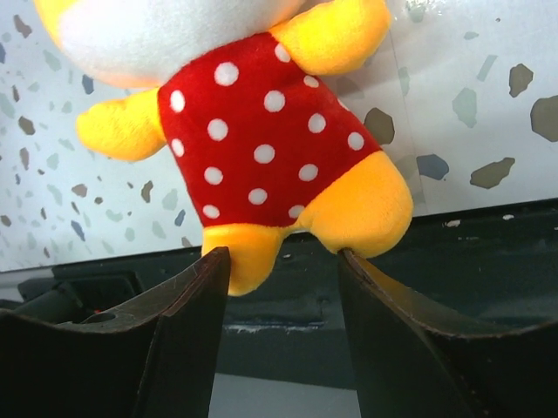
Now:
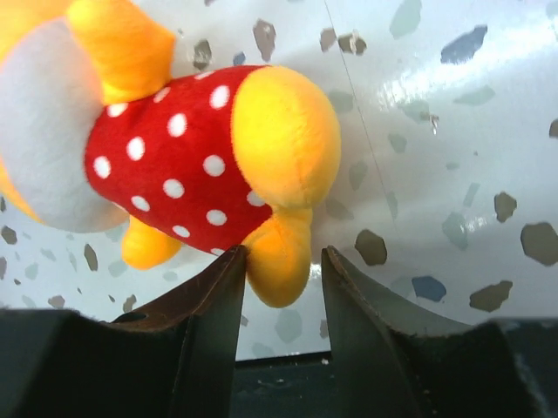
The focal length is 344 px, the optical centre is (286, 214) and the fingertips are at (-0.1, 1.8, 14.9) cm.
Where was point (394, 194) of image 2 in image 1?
[406, 69]
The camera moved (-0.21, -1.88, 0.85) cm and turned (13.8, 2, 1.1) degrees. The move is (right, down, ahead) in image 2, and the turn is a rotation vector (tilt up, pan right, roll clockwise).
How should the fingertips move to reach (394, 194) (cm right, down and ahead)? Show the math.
Same point in image 1: (406, 69)
Lens distortion: small
Without the rotation = (406, 69) rotated by (-13.8, -2, -1.1) degrees = (383, 158)
Parallax in y = 158 - 194 = -36 px
Pixels from centre = 158 - 214 = -56 px
Depth = (focal length × move down - pixels from centre × move ahead) / parallax = (344 × (-1.88) - (-56) × 0.85) / (-36) = (-646.72 - (-47.6)) / (-36) = -599.12 / (-36) = 16.6 cm
Right of the camera = (x - centre x) × depth / focal length = (394 - 286) × 16.6 / 344 = 5.2 cm
Down from the camera = (y - centre y) × depth / focal length = (194 - 214) × 16.6 / 344 = -1.0 cm
From the fingertips = (right, down, depth) - fingertips = (5.2, -1.0, 16.6) - (-0.1, 1.8, 14.9) = (5.3, -2.8, 1.7) cm
Between the fingers? no
